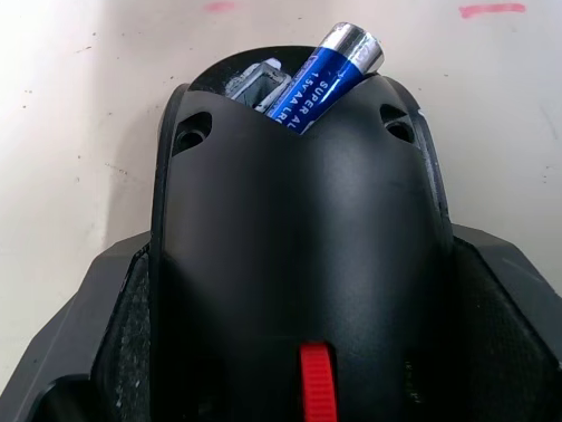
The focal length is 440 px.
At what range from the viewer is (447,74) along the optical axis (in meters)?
0.128

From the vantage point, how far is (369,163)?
89mm

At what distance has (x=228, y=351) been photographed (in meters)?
0.074

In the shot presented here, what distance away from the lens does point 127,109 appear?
0.119 meters

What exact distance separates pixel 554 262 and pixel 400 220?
0.046 metres

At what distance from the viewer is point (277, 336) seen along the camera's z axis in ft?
0.246

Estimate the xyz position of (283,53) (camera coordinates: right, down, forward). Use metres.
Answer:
(0.001, -0.037, 0.103)

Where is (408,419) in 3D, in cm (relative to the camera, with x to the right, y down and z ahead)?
(2.1, 3.5, 7.5)

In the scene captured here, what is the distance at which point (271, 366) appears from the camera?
7.4cm

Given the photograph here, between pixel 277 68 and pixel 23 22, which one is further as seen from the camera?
pixel 23 22

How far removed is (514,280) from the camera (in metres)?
0.071

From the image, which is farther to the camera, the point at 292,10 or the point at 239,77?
the point at 292,10

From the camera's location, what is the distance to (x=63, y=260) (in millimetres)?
100

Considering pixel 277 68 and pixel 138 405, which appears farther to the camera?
pixel 277 68

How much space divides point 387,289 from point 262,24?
0.311ft

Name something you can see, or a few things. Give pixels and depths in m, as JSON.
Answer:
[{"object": "battery", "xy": [328, 74], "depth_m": 0.091}]

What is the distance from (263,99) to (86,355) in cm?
6.3
